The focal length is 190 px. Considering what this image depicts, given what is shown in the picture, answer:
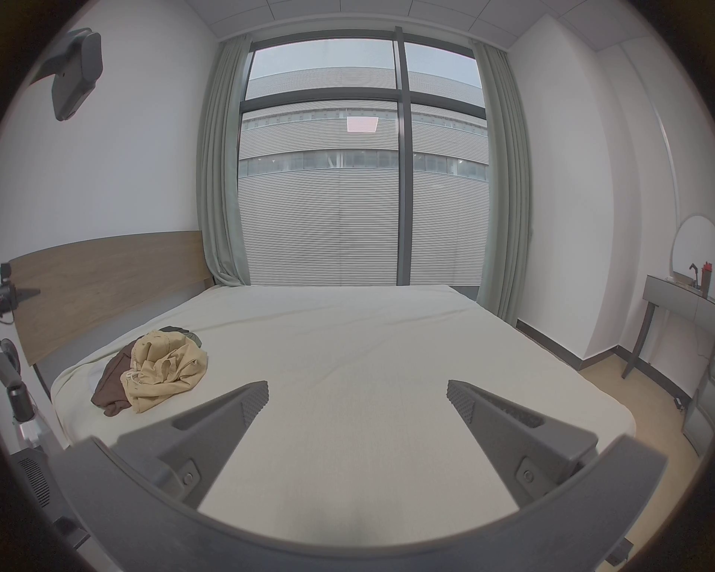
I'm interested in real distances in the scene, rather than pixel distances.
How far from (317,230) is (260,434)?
140.2cm

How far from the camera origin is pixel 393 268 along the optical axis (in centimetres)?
161.5

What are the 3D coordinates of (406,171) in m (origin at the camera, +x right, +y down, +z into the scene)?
(0.371, -0.868, 1.294)

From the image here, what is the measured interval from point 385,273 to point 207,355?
135.9 cm

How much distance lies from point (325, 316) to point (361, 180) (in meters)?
1.12

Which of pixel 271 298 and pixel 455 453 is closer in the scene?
pixel 455 453

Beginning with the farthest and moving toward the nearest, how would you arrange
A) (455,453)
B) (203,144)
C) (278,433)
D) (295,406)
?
1. (203,144)
2. (295,406)
3. (278,433)
4. (455,453)

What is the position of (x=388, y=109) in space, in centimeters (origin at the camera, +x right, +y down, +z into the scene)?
(27.5, -150.4, 126.8)

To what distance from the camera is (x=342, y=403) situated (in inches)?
16.81

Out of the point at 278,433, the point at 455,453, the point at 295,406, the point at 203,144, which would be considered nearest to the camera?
the point at 455,453

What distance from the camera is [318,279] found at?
159.7 cm

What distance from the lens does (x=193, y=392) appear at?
0.40 metres

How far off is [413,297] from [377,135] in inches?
51.94

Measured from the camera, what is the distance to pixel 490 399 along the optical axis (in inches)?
2.54

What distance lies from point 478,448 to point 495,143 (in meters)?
1.91

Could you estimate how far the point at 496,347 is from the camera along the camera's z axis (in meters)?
0.62

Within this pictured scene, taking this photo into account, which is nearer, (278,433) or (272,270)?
(278,433)

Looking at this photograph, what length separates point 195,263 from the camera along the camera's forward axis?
3.922 ft

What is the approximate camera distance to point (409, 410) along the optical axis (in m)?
0.40

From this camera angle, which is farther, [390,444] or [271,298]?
[271,298]

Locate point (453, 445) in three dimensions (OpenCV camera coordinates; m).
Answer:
(0.193, 0.318, 0.293)

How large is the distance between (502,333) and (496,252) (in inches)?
35.83

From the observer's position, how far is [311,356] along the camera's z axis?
0.61 m
